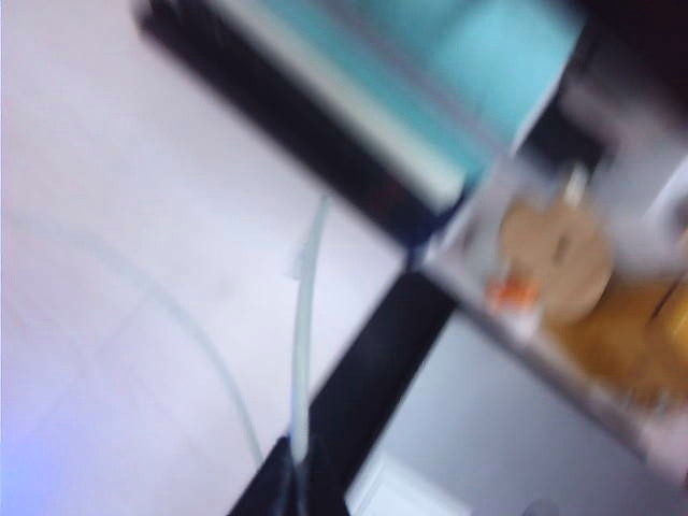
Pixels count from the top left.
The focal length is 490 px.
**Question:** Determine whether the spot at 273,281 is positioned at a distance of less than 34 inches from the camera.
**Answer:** yes

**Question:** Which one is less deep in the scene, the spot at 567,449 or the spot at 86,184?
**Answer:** the spot at 86,184

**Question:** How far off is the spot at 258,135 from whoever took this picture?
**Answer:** about 15.6 inches

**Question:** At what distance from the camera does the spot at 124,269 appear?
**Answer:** about 13.7 inches

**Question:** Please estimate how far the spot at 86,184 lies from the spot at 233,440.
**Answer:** about 8.3 inches

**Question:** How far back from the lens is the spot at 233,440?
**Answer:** about 14.0 inches

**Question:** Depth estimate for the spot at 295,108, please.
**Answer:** about 14.5 inches

